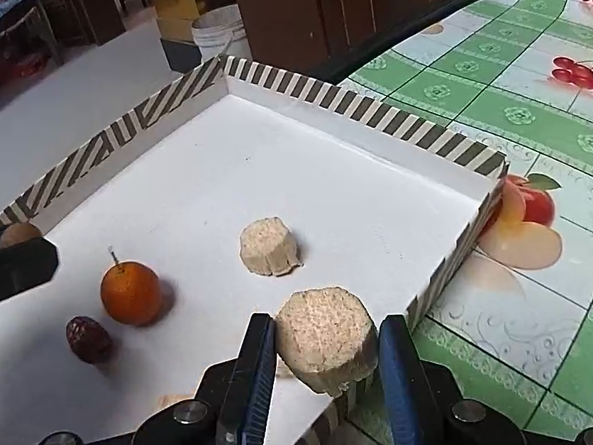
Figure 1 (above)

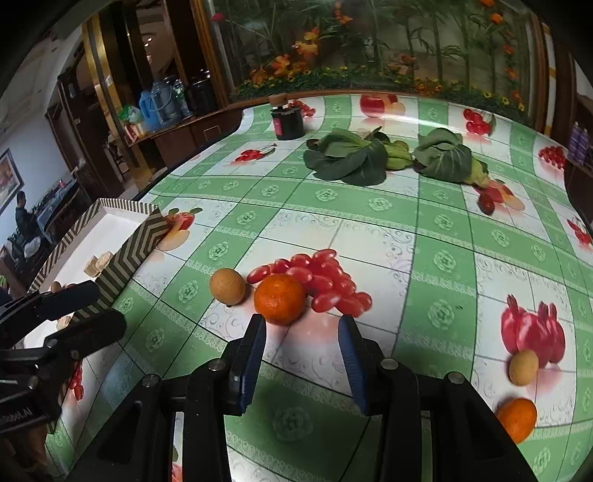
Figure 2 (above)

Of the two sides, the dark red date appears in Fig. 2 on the right.
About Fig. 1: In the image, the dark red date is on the left.
